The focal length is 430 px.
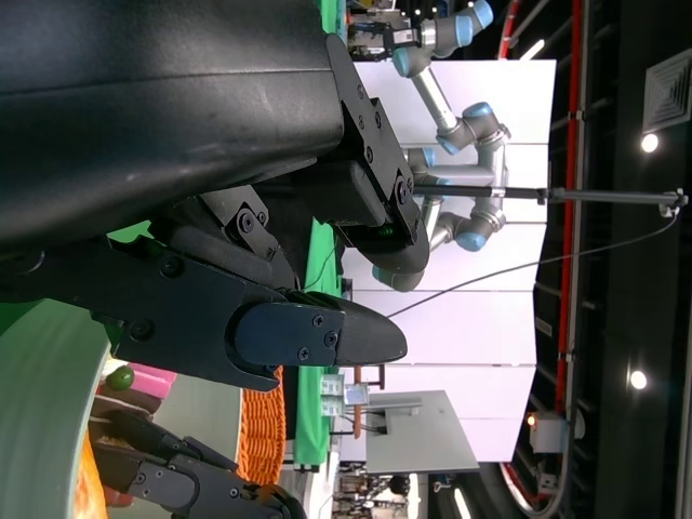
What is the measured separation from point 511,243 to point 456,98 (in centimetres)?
78.8

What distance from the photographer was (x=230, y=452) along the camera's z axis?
1.042ft

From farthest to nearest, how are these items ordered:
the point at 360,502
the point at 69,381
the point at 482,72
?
the point at 360,502, the point at 482,72, the point at 69,381

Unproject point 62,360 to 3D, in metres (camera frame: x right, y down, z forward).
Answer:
(-0.115, 0.040, 0.166)

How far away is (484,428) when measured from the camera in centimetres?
246.0

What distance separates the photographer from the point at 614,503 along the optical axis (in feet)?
12.923

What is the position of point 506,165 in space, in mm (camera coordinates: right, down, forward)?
(672, -412, 1848)

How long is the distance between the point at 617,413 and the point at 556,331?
1.704 meters

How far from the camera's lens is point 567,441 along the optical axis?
4666 millimetres

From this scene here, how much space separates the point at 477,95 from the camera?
6.735ft

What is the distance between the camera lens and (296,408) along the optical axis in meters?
1.014

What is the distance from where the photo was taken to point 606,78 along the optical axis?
13.991 ft

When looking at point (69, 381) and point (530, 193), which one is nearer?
point (69, 381)

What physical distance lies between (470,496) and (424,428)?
17.443 ft

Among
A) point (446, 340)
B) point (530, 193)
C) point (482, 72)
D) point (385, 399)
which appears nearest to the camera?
point (530, 193)

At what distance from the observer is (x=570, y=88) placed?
451.9 cm

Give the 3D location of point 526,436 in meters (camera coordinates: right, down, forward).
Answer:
(2.289, 2.325, 5.557)

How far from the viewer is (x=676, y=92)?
10.007 ft

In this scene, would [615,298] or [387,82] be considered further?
[615,298]

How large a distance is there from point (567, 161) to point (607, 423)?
2.749 metres

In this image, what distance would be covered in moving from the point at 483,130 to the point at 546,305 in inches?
185.40

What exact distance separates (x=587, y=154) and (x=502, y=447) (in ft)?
10.923

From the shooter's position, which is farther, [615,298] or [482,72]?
[615,298]
